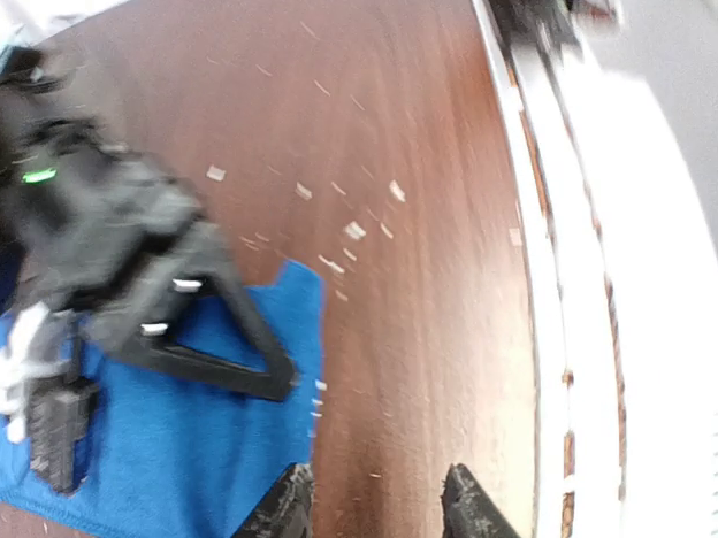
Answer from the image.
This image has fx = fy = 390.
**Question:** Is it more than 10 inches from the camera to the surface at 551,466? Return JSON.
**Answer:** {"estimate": false}

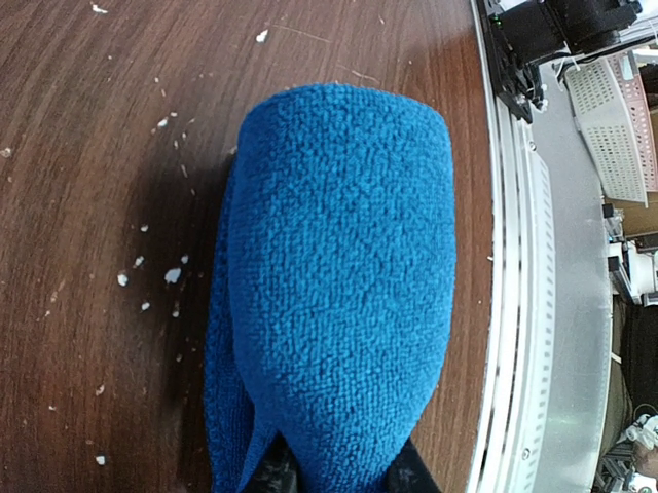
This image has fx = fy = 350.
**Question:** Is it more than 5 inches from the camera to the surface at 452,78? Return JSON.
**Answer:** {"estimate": true}

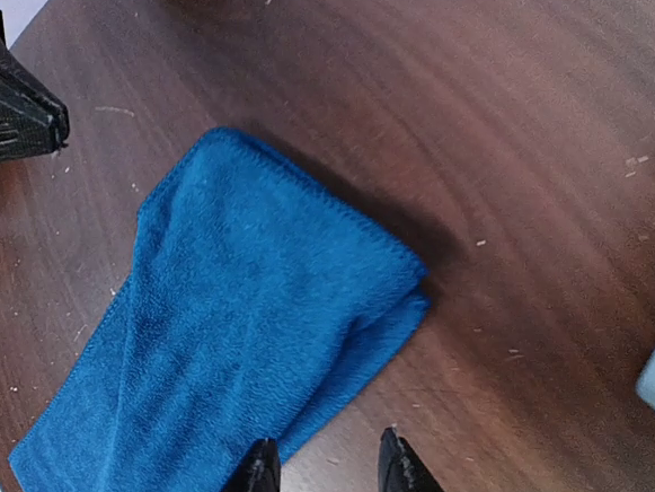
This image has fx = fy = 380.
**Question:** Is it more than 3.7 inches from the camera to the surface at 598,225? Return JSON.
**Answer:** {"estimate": true}

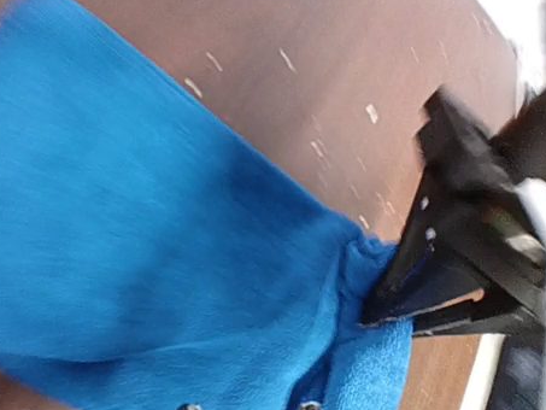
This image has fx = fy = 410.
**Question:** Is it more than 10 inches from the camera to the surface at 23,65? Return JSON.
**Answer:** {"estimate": false}

